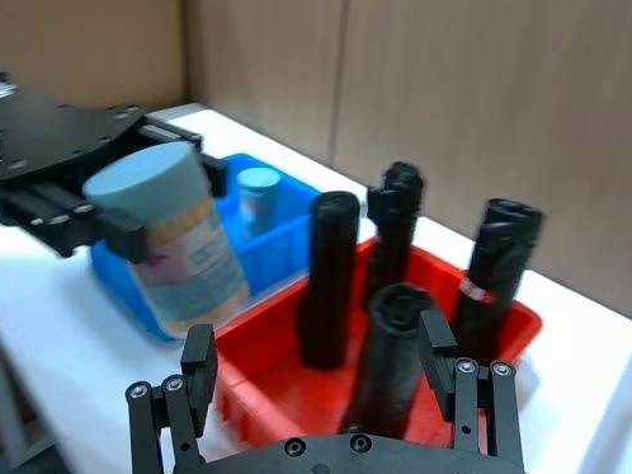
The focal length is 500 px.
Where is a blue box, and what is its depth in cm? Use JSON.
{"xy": [273, 257], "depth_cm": 51.8}
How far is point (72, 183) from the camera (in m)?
0.23
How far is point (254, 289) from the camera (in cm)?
51.7
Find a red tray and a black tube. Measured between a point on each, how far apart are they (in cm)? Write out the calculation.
Red tray: pixel (281, 394), depth ≈ 41.9 cm
Black tube: pixel (324, 309), depth ≈ 41.3 cm
Gap across the image ≈ 8.2 cm
Depth gap = 41.9 - 41.3 = 0.6 cm
Distance = √(gap across the image² + depth gap²) = √(8.2² + 0.6²) = 8.2 cm
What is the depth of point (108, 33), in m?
0.85
